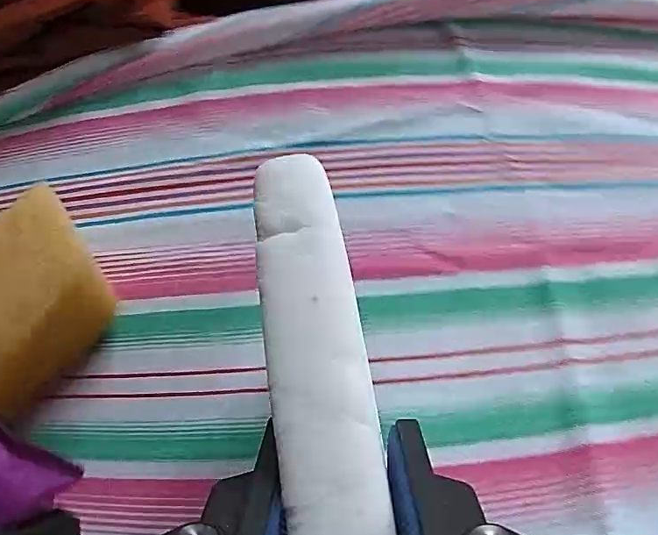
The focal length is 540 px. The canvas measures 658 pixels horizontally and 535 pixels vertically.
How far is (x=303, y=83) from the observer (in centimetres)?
26.0

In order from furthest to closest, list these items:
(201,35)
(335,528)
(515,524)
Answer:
(201,35)
(515,524)
(335,528)

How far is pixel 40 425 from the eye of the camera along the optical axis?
17.2 cm

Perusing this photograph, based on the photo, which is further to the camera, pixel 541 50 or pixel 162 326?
pixel 541 50

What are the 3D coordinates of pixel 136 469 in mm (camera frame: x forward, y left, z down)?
(163, 65, 67)

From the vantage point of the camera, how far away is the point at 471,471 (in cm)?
15.6

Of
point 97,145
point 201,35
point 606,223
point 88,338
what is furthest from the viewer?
point 201,35

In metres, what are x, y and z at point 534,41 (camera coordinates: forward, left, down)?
(0.271, -0.115, -0.129)

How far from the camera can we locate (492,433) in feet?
0.53

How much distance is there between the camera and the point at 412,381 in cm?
17.4

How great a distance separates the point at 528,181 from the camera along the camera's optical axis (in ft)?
0.71

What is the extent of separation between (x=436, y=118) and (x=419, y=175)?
0.04 meters

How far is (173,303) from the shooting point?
0.20 meters

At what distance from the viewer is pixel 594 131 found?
232 millimetres

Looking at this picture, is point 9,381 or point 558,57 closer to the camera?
point 9,381

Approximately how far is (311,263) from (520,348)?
0.330ft

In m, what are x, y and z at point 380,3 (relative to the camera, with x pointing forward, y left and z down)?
(0.268, -0.027, -0.144)

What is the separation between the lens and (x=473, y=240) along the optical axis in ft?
0.67

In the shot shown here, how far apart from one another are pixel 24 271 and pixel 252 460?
0.10m

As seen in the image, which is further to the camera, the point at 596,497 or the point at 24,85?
the point at 24,85

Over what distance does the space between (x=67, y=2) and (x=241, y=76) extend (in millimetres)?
114

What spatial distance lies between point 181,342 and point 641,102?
25.4 cm

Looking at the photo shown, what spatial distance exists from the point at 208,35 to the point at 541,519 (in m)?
0.28
